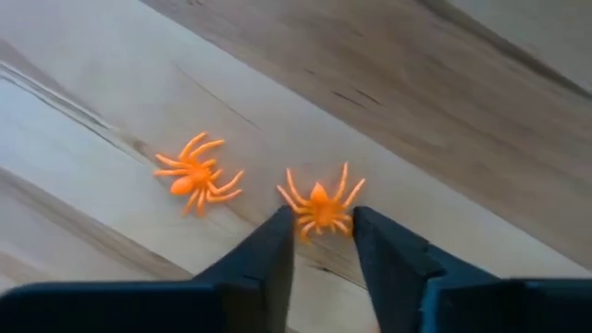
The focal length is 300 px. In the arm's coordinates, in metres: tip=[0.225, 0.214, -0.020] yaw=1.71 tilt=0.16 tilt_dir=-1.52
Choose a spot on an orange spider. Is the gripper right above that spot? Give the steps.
Orange spider: at (318, 207)
Where the gripper would land: (330, 218)
Offset right in the picture: about -0.003 m
Offset up in the picture: about 0.005 m
Picture right, in the arm's axes = (cos(yaw), sin(yaw)) = (cos(1.71), sin(1.71)) = (-0.139, 0.990)
Picture up, in the arm's axes = (-sin(yaw), cos(yaw)) = (-0.990, -0.139)
Move = offset right * picture right + offset up * picture up = -0.003 * (-0.139, 0.990) + 0.005 * (-0.990, -0.139) = (-0.005, -0.004) m
New position = tip + move = (0.225, 0.214) + (-0.005, -0.004) = (0.220, 0.210) m
Distance to move = sqrt((-0.005)^2 + (-0.004)^2) = 0.006 m
Lined up (within 0.02 m)? 0.006 < 0.02, so yes
